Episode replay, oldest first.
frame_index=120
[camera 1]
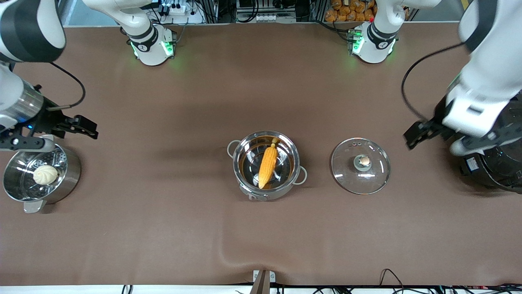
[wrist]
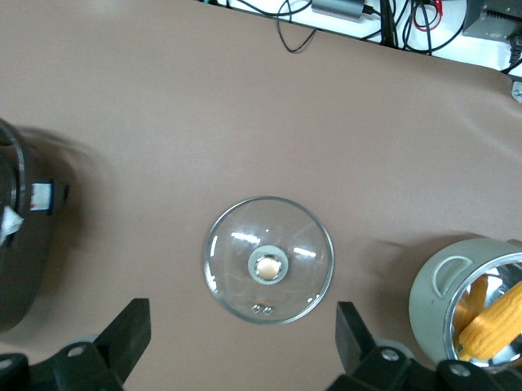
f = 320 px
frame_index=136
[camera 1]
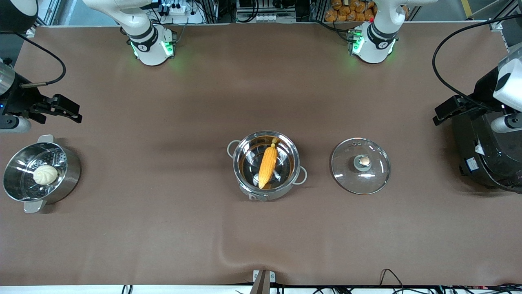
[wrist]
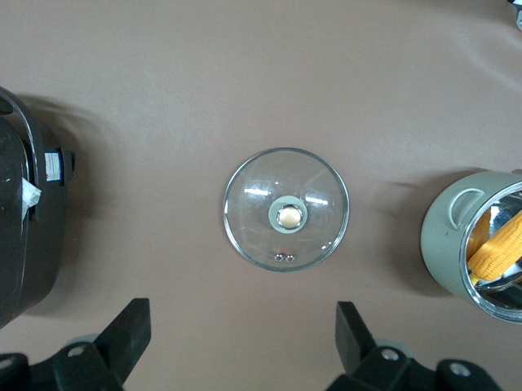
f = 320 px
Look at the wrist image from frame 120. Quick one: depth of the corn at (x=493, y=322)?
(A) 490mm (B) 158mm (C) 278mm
A
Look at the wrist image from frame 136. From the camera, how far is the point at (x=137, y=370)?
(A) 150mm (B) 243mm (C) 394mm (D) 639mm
D
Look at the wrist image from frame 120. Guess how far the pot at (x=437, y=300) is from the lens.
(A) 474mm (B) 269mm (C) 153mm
A
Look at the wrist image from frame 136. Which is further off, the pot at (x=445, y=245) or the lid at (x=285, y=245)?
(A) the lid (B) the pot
A
